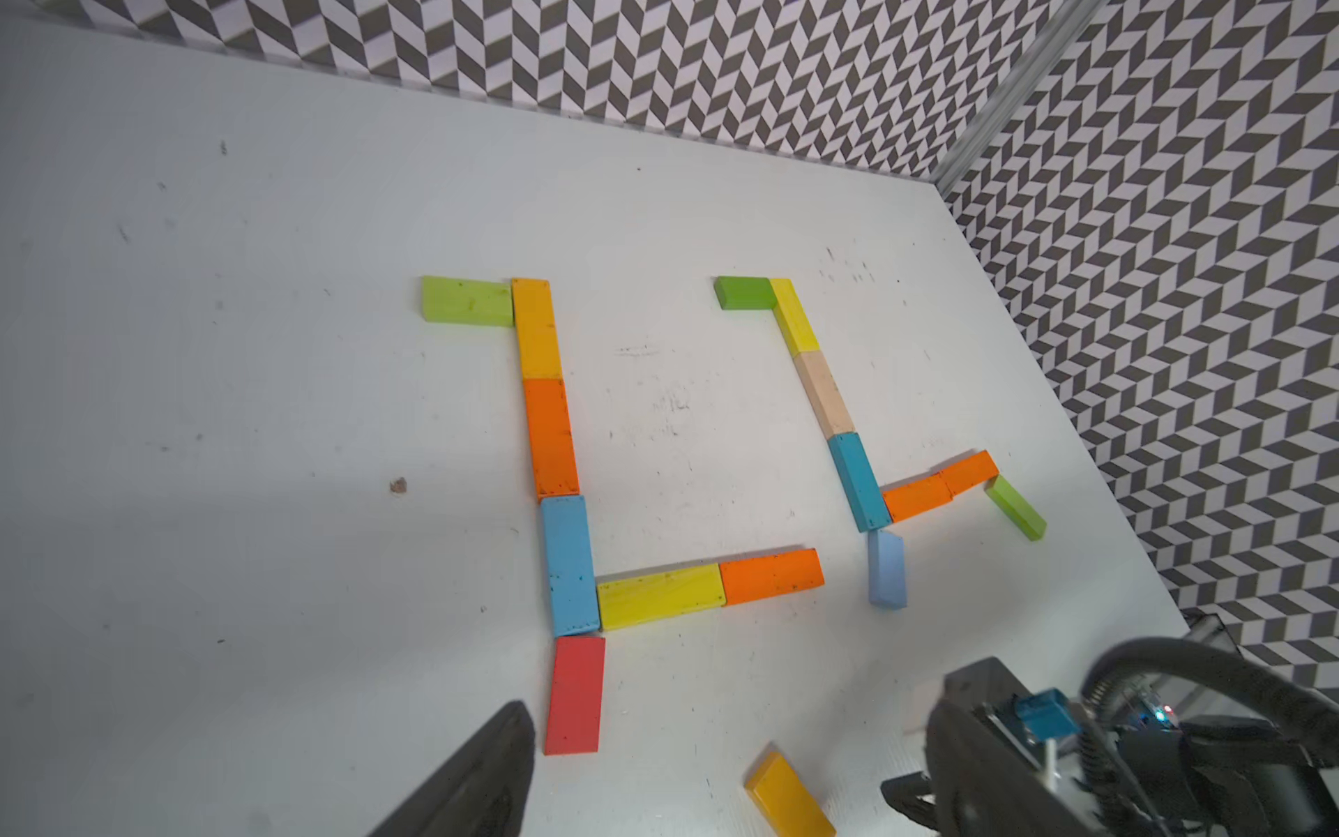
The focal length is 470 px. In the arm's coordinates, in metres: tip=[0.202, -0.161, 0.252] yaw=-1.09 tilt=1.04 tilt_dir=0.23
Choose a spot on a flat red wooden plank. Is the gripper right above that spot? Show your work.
Flat red wooden plank: pixel (574, 696)
Spot straight below the gripper: (559, 725)
Gap right in the picture ≈ 0.007 m
Gap up in the picture ≈ 0.013 m
Picture right, in the arm's axes = (cos(yaw), sin(yaw)) = (cos(-1.09), sin(-1.09)) = (0.462, -0.887)
Picture up, in the arm's axes = (-sin(yaw), cos(yaw)) = (0.887, 0.462)
Move = gap right × picture right + gap up × picture up = 0.007 × (0.462, -0.887) + 0.013 × (0.887, 0.462) = (0.015, 0.000) m
New position = tip + move = (0.202, -0.161) + (0.015, 0.000) = (0.217, -0.161) m
Distance to move = √(0.015² + 0.000²) = 0.015 m
Lined up (within 0.02 m)? 0.015 < 0.02, so yes
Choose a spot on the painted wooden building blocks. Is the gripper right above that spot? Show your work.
Painted wooden building blocks: pixel (551, 434)
Spot straight below the gripper: (559, 725)
Gap right in the picture ≈ -0.031 m
Gap up in the picture ≈ 0.172 m
Picture right, in the arm's axes = (cos(yaw), sin(yaw)) = (cos(-1.09), sin(-1.09)) = (0.462, -0.887)
Picture up, in the arm's axes = (-sin(yaw), cos(yaw)) = (0.887, 0.462)
Move = gap right × picture right + gap up × picture up = -0.031 × (0.462, -0.887) + 0.172 × (0.887, 0.462) = (0.138, 0.107) m
New position = tip + move = (0.202, -0.161) + (0.138, 0.107) = (0.340, -0.054) m
Distance to move = √(0.138² + 0.107²) = 0.175 m
Lined up (within 0.02 m)? 0.175 ≥ 0.02, so no
